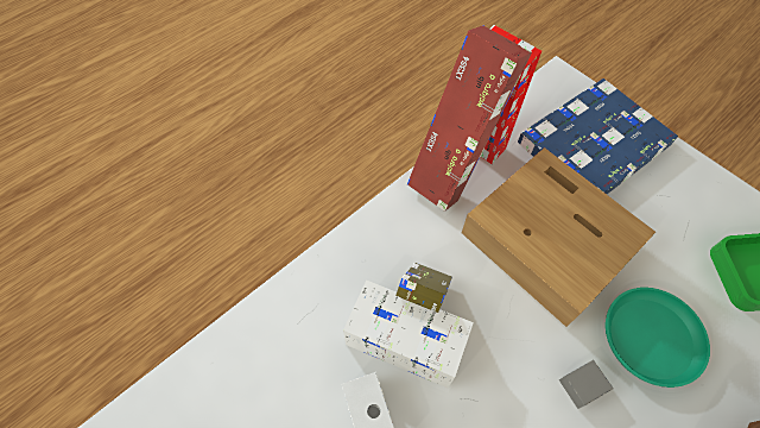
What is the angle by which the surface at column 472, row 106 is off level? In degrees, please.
67
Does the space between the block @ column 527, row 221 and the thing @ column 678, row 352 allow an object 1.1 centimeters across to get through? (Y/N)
Y
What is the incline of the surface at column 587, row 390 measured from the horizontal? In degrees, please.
0
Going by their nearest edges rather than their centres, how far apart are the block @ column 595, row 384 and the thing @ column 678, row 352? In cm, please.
2.6
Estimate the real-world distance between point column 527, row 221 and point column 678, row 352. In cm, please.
20.9
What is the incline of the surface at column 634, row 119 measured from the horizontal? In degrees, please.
0
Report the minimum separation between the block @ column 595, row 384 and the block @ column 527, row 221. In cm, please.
4.3
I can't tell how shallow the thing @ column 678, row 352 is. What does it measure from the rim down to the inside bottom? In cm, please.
1.2
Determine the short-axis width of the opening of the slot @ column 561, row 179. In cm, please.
1.3
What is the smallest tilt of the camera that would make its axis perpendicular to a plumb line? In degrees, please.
61
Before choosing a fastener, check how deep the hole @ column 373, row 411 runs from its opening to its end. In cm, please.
1.5
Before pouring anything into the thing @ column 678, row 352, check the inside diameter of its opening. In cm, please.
10.2
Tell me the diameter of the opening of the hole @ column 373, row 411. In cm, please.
1.3
